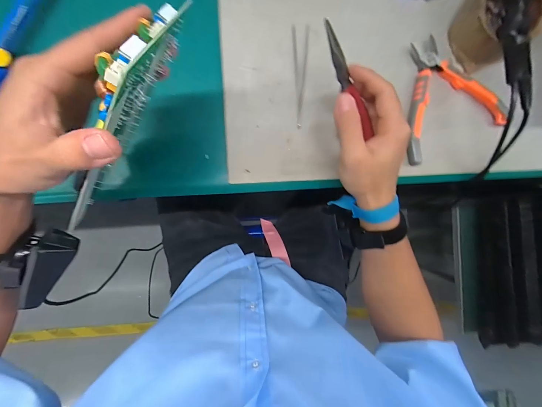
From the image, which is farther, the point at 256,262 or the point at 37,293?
the point at 256,262

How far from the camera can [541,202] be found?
0.536 meters

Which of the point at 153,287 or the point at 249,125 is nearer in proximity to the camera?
the point at 249,125

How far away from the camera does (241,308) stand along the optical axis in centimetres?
35.0

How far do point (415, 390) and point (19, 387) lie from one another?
1.199 feet

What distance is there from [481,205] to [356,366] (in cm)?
55.0

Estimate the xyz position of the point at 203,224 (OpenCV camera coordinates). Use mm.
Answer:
(-145, 45, 538)

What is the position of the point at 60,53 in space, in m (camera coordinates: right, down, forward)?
(-0.132, -0.094, 0.157)

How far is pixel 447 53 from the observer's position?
316 millimetres

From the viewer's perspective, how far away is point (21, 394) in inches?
8.50

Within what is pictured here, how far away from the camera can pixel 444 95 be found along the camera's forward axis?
13.57 inches

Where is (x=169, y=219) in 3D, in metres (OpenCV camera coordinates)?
(-0.213, 0.034, 0.526)

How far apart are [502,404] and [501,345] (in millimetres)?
945

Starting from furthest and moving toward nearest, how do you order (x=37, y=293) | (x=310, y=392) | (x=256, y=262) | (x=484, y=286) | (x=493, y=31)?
(x=484, y=286) → (x=256, y=262) → (x=493, y=31) → (x=310, y=392) → (x=37, y=293)

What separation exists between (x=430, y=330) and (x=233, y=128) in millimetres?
362

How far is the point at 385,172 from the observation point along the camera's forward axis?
0.841ft

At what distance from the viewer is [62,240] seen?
8.67 inches

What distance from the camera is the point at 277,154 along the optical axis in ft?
1.046

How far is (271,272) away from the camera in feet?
1.383

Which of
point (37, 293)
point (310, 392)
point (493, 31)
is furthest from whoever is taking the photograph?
point (493, 31)

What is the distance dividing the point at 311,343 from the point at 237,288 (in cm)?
13.6

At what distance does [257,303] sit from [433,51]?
40.2 centimetres

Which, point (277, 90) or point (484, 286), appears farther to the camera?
point (484, 286)
